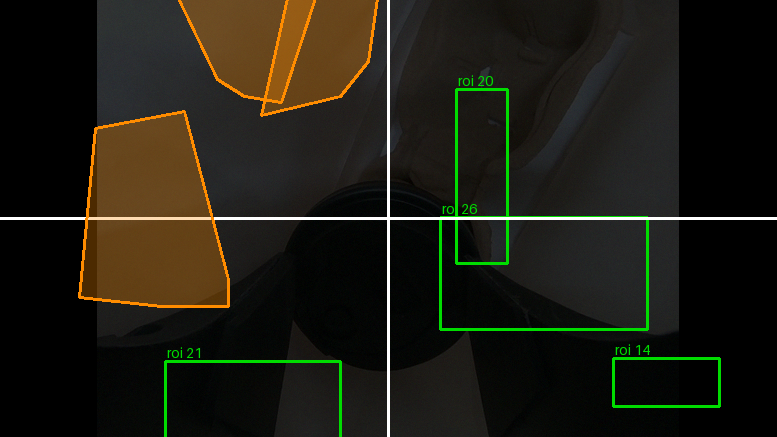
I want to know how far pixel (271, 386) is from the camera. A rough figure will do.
122 mm
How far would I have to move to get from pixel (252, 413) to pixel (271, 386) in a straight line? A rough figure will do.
20 mm
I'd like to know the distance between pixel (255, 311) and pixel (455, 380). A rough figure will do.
223 mm
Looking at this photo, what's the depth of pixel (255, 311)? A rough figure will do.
100 mm
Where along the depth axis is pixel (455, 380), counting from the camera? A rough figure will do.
278 mm
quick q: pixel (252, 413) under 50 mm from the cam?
nope
